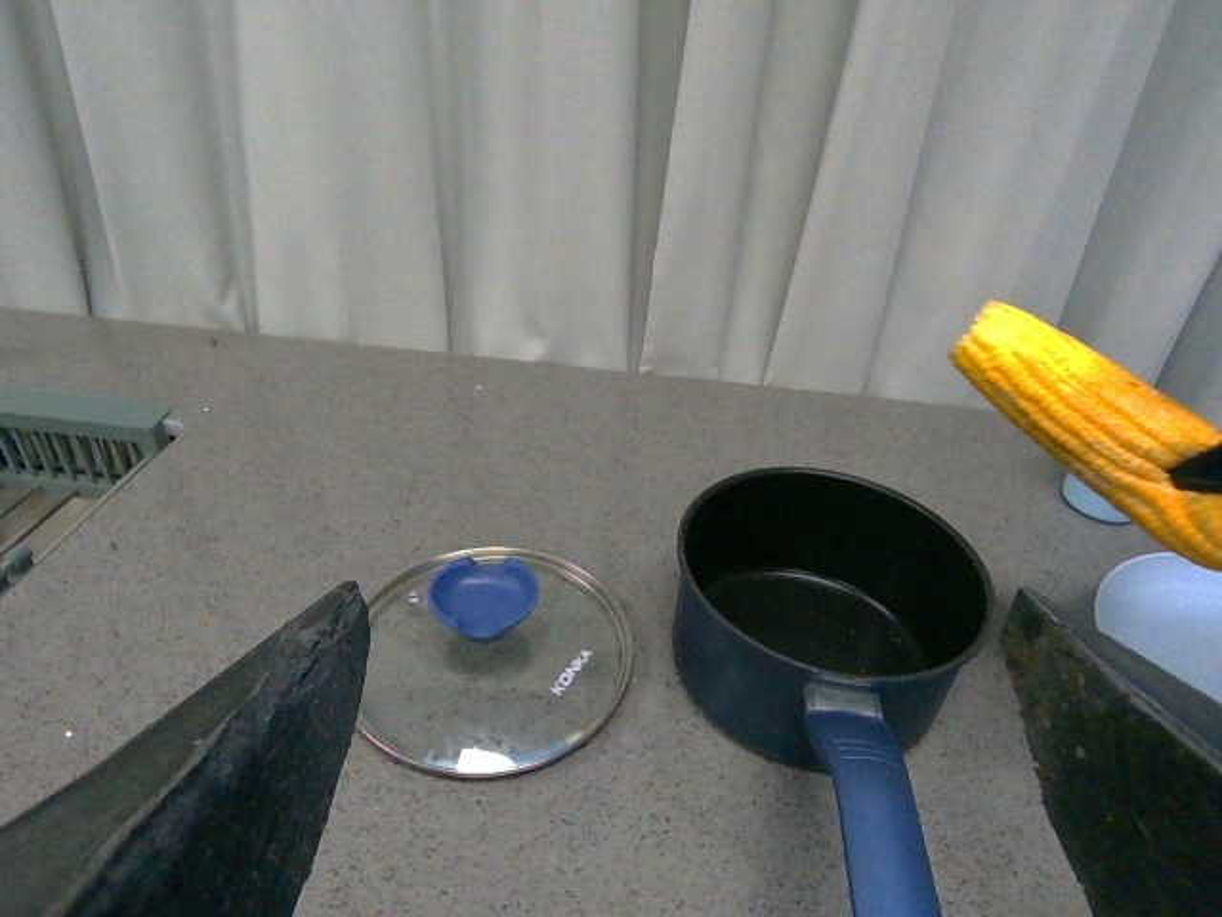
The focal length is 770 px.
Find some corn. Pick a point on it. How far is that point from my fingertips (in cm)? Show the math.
Where the fingertips would meet: pixel (687, 609), depth ≈ 10.2 cm
Corn: pixel (1104, 425), depth ≈ 33.5 cm
Forward = object depth - fingertip depth = 33.5 - 10.2 = 23.3 cm
Right of the fingertips ≈ 20.9 cm
Down from the fingertips ≈ -3.9 cm
Straight-line distance = √(forward² + right² + down²) = √(23.3² + 20.9² + (-3.9)²) = 31.5 cm
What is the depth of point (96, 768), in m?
0.07
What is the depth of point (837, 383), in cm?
75.1
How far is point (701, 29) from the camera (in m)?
0.58
